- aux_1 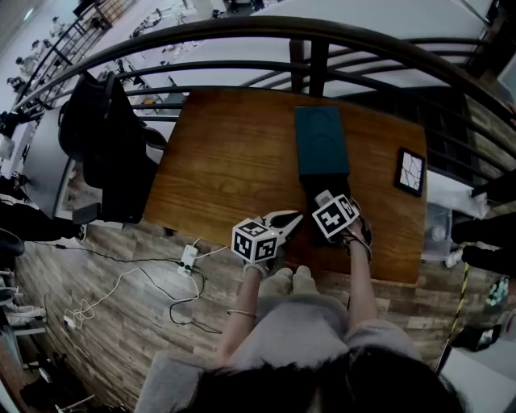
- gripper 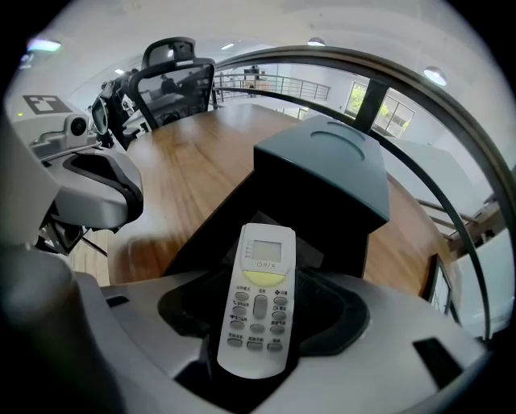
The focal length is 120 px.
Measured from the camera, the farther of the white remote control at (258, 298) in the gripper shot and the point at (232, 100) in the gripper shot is the point at (232, 100) in the gripper shot.
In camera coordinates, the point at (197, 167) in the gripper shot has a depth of 20.4 cm.
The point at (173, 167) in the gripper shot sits 20.5 cm from the camera.
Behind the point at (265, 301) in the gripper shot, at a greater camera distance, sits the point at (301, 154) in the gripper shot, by 3.9 cm.
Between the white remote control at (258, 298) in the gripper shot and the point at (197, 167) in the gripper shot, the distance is 21.9 cm.
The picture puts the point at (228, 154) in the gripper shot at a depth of 22.9 cm.
